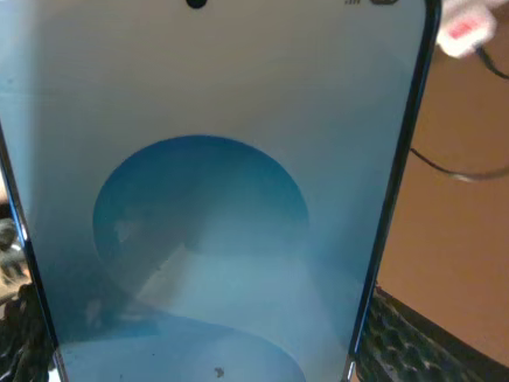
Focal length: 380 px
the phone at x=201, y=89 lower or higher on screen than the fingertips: Higher.
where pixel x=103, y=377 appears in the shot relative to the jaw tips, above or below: Below.
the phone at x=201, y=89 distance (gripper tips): 0.06m.
